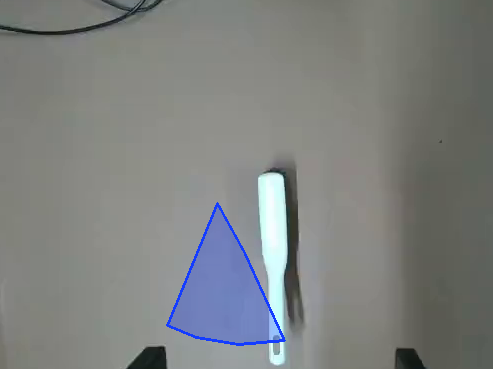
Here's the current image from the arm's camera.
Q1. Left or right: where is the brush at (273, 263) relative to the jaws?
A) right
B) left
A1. B

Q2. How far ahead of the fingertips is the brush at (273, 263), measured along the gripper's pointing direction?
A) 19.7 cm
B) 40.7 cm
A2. B

